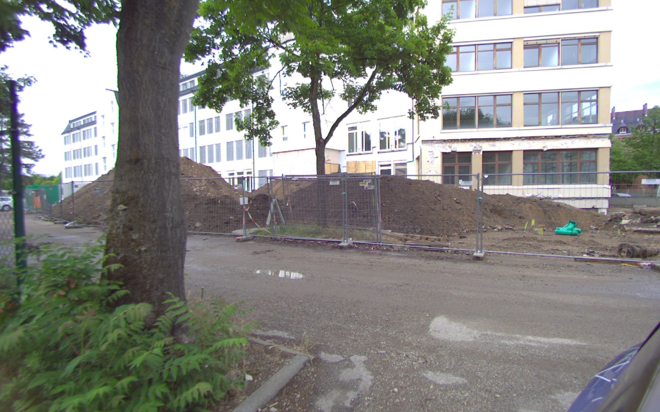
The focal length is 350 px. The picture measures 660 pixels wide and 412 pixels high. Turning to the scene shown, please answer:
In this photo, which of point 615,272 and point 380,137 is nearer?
point 615,272

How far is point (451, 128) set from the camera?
87.5 ft

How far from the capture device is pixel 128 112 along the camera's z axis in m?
2.58

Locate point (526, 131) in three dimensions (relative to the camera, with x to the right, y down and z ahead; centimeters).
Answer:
(1448, -531, 2599)

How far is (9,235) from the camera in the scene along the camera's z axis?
274 cm

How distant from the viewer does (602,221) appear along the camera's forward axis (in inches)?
625

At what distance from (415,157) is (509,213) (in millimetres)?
16769

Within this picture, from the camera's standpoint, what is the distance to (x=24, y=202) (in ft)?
9.02

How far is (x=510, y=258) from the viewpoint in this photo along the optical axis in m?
8.31

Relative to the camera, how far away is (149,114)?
104 inches

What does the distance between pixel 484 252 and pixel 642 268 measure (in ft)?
9.68

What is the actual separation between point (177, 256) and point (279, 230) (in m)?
4.03

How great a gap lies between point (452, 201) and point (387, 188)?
9.37 ft

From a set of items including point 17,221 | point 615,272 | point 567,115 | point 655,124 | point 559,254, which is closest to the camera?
point 17,221

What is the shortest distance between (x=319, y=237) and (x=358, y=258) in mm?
2613

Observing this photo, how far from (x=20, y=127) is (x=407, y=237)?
978cm

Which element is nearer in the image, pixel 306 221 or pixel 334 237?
pixel 334 237

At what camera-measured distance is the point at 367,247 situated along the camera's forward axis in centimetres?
964

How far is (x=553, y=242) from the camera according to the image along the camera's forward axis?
10.4 m

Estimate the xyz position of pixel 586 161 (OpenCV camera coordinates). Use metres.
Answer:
(18.73, -3.13, 25.87)

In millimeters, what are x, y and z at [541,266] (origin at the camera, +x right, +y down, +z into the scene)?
(4464, 1233, 7480)

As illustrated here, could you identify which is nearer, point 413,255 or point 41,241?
point 41,241

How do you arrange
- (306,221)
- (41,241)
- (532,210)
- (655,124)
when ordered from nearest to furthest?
1. (41,241)
2. (306,221)
3. (532,210)
4. (655,124)
